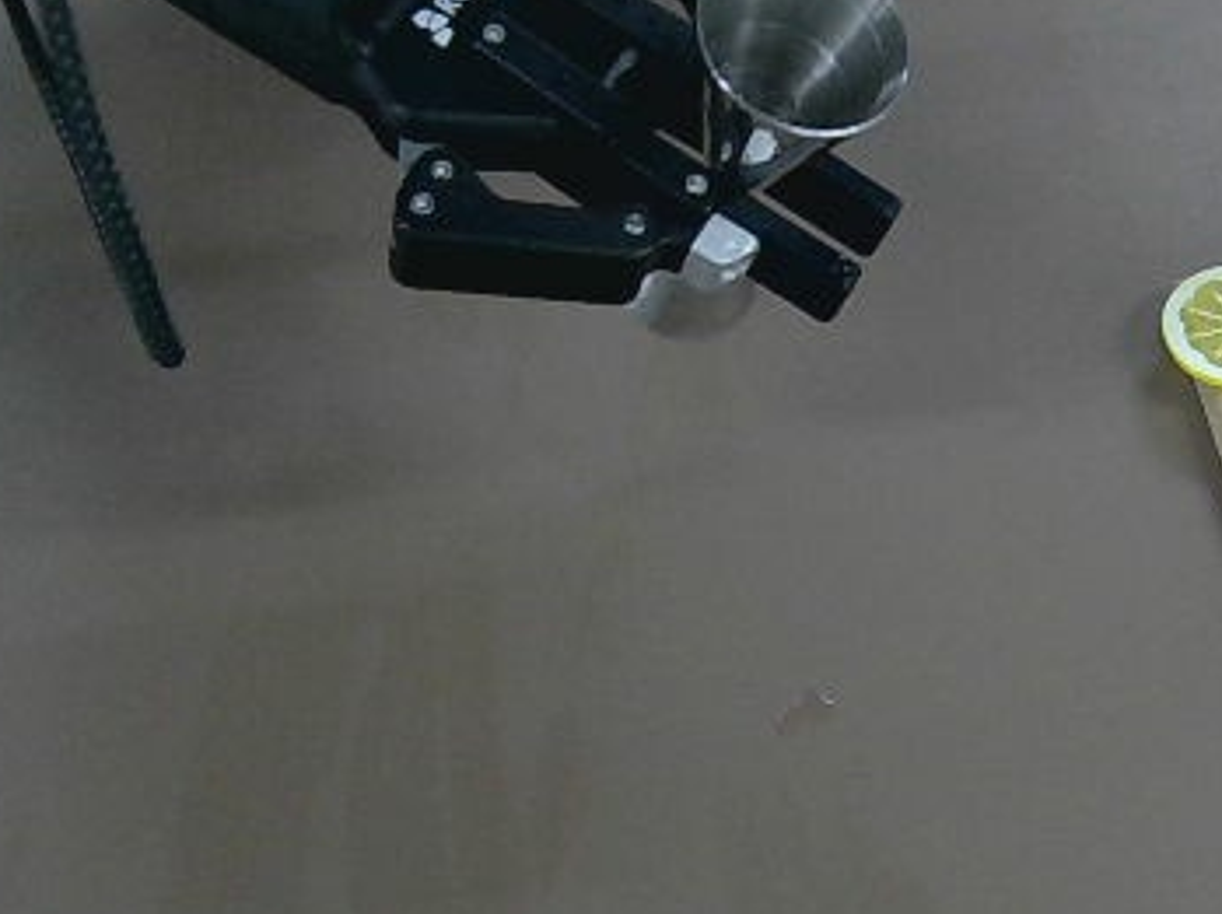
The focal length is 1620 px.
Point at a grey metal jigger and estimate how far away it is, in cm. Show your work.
Pixel: (800, 36)
Edge pixels: (706, 67), (904, 49)
Span in the image = √((904 - 706)² + (67 - 49)²) = 199 px
Physical span ≈ 4.9 cm
Depth = focal length · physical span / span in the image = 1620 · 4.9 / 199 = 39.9 cm
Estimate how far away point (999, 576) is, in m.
0.581
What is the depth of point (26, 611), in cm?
56.9
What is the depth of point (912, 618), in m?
0.572
